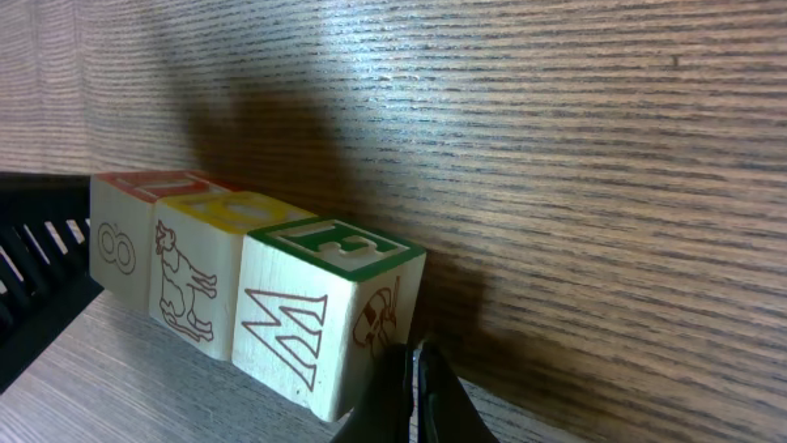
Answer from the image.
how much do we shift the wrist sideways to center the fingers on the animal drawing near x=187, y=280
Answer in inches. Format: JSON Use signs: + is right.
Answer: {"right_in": -1.9}
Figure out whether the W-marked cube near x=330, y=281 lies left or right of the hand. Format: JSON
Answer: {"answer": "left"}
